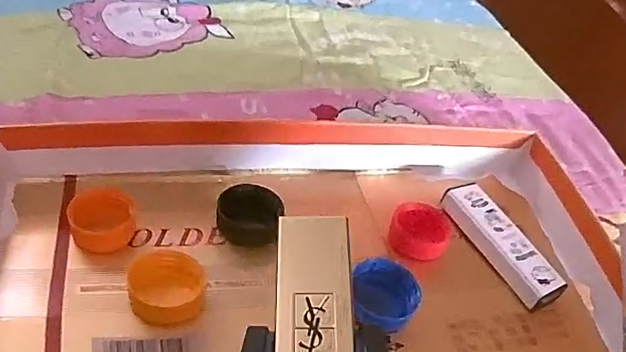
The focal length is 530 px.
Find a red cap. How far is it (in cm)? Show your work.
Location: (418, 230)
Endpoints: (388, 224), (449, 244)
Apparent size = √((449 − 388)² + (244 − 224)²) = 64 px
True size ≈ 3.1 cm
Distance from the camera = focal length × true size / apparent size = 530 × 3.1 / 64 = 25.7 cm
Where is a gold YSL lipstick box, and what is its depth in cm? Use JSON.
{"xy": [313, 327], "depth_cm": 11.6}
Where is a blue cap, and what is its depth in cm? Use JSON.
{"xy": [387, 293], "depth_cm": 21.5}
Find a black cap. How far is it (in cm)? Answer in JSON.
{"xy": [249, 213], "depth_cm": 23.3}
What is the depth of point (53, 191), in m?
0.23
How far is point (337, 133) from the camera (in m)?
0.26
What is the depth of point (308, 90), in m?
0.34
